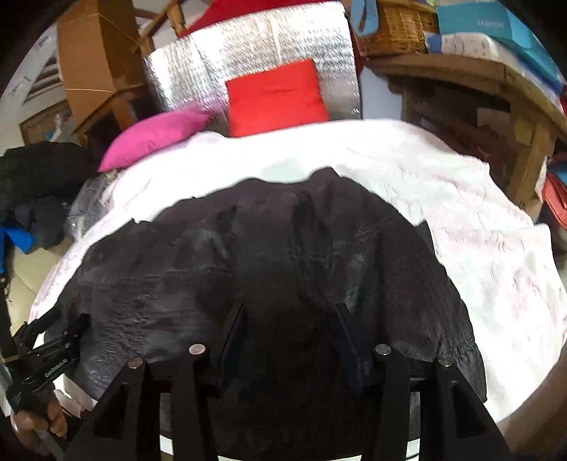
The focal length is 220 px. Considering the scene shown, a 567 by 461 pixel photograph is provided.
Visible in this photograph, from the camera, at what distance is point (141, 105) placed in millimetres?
731

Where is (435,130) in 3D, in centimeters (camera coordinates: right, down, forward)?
(69.4, -55.1, 72.8)

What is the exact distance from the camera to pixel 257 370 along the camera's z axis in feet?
0.36

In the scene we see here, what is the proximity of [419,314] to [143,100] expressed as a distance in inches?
50.84

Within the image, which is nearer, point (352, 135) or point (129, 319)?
point (129, 319)

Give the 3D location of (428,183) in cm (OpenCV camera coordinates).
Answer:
(23.2, -10.7, 28.9)

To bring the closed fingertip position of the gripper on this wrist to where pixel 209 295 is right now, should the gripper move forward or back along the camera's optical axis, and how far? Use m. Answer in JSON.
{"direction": "forward", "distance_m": 0.023}

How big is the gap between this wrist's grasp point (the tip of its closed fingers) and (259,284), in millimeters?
34

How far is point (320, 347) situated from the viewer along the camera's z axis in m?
0.11

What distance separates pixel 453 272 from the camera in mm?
184

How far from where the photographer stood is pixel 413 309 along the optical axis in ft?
0.35

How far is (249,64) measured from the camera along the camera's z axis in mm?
721

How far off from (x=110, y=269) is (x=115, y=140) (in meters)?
0.69

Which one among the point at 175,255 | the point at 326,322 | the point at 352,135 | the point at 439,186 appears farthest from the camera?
the point at 352,135

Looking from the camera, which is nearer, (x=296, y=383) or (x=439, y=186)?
(x=296, y=383)

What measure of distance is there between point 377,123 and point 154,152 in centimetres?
74.1

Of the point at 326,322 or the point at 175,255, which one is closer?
the point at 326,322

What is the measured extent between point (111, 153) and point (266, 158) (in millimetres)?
599

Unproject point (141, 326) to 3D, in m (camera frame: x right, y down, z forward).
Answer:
(-0.115, 0.061, 0.138)

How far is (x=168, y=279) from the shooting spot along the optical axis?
0.17 meters

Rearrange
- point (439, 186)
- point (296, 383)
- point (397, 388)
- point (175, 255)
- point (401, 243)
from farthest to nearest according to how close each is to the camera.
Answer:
point (439, 186), point (175, 255), point (401, 243), point (296, 383), point (397, 388)

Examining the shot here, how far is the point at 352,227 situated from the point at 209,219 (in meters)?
0.14

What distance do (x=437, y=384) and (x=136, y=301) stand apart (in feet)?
0.69

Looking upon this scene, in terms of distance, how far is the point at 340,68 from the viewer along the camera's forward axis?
2.362 feet

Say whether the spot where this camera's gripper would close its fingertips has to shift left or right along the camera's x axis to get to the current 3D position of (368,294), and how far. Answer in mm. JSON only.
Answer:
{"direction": "right", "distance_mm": 51}

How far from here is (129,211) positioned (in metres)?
0.46

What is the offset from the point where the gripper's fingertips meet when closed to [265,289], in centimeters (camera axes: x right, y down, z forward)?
(-1.5, -0.9, 2.1)
